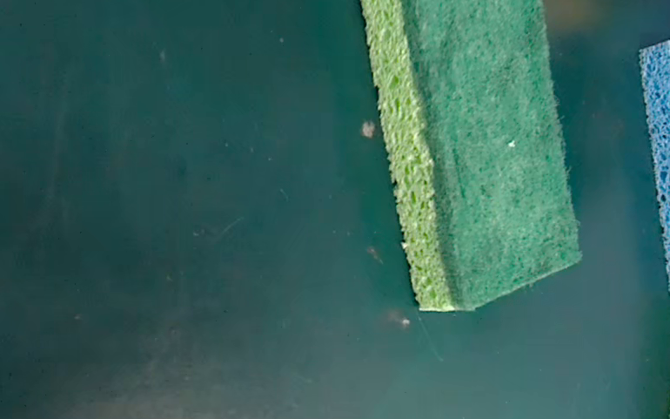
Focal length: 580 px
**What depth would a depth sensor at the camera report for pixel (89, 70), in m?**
0.138

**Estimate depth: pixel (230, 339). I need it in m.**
0.158

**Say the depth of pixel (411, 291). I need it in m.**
0.206

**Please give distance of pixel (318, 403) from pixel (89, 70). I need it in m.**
0.110

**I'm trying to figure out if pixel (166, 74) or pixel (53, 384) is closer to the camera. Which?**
pixel (53, 384)

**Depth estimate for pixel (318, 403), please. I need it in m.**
0.177

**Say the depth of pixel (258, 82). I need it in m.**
0.171

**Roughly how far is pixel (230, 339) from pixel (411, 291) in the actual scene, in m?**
0.073

